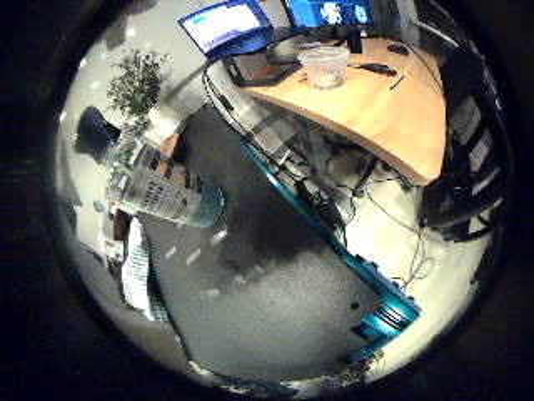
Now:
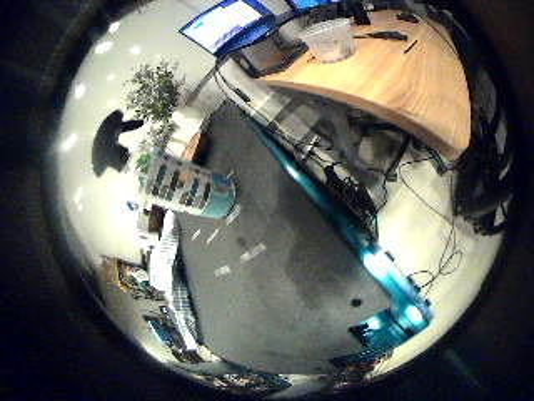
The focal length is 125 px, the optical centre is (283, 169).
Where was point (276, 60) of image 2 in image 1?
[265, 74]
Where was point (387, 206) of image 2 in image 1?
[355, 220]
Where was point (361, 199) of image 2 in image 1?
[330, 214]
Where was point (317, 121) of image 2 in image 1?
[292, 136]
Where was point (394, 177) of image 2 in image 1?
[361, 194]
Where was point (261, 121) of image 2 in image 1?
[239, 130]
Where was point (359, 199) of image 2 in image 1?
[328, 214]
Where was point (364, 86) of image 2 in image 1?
[351, 118]
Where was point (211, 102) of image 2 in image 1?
[189, 104]
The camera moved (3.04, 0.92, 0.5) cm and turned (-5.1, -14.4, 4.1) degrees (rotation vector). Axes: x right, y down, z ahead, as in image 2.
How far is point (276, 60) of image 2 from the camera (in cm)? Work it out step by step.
In image 1: (265, 74)
Lens distortion: too large to triangulate
Depth ≈ 45.5 cm
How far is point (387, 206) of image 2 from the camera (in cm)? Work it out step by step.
In image 1: (355, 220)
Lens distortion: too large to triangulate
Depth ≈ 61.7 cm
